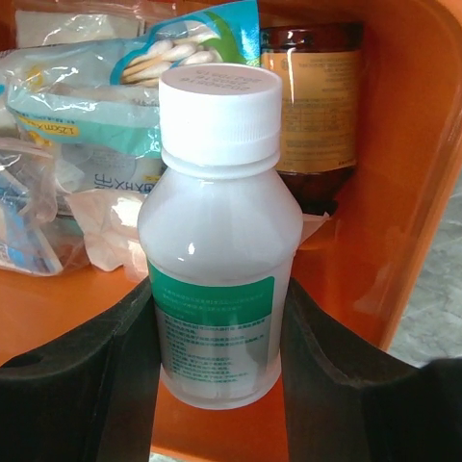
For the white bottle, the width is 4.1 cm.
Measured end to end, the white bottle is approximately 9.9 cm.
The camera depth at the white bottle is 9.7 cm.
